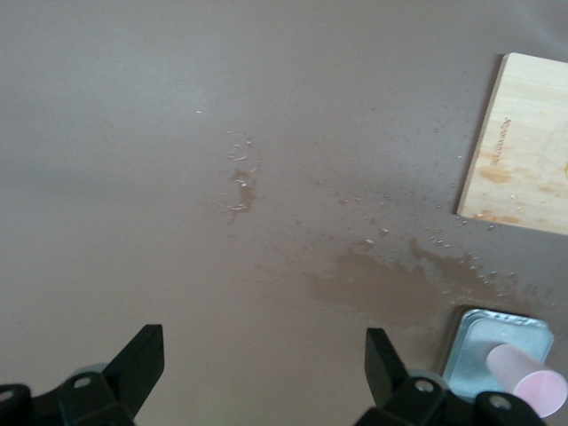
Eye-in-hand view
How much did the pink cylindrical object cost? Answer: I can't tell its price from the photo.
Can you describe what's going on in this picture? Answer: A grey surface has splashes and droplets of liquid scattered across it, with a wooden board at the right edge. Near the lower right, a pink cylindrical cup-like object lies against a silvery, rounded rectangular item. Two black gripper fingers reach in from the bottom.
What's the 3D distance the cup at <525, 382> to the scale at <484, 341> in inches? Answer: 3.3 in
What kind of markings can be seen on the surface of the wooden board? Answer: The pale board has faint wood grain, some darker orange-brown patches and a small line of brownish marking.
